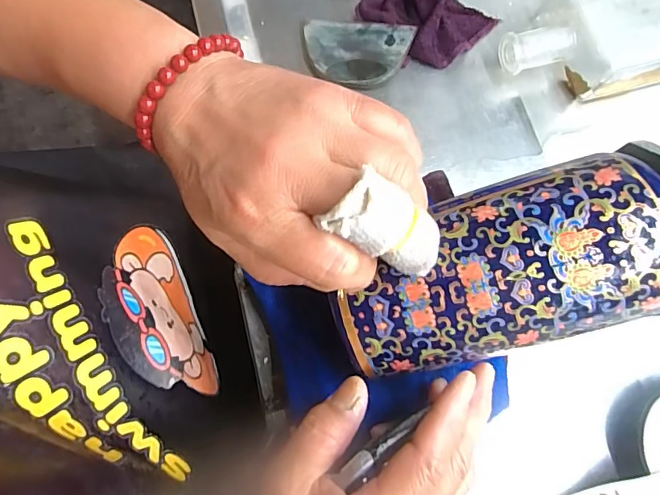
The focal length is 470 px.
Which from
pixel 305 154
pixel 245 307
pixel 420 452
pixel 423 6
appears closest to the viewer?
pixel 305 154

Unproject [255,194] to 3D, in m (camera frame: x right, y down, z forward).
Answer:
(-0.028, -0.020, 0.174)

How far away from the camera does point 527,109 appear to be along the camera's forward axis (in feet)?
1.21

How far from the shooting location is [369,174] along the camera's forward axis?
0.526 feet

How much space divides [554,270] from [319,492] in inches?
5.58

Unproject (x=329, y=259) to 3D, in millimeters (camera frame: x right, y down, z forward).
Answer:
(0, 4, 174)

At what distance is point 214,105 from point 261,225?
6.0 cm

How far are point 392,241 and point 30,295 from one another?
17.3cm

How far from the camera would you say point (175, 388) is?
0.29m

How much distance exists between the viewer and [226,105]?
192mm

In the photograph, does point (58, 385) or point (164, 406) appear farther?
point (164, 406)

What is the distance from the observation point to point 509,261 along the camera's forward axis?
20.8cm

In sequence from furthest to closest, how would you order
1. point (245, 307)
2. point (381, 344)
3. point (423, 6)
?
point (423, 6) > point (245, 307) > point (381, 344)

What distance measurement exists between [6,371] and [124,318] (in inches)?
2.86

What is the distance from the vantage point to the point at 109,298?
268mm

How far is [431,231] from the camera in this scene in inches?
7.15

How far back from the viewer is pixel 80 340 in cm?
24.1

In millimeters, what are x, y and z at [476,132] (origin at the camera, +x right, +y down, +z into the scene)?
(118, -93, 365)

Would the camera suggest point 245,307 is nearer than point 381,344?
No

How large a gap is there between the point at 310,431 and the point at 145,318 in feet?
0.43

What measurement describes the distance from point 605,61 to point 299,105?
0.28 m

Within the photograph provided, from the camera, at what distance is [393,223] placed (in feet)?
0.55

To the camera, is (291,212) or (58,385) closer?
(291,212)
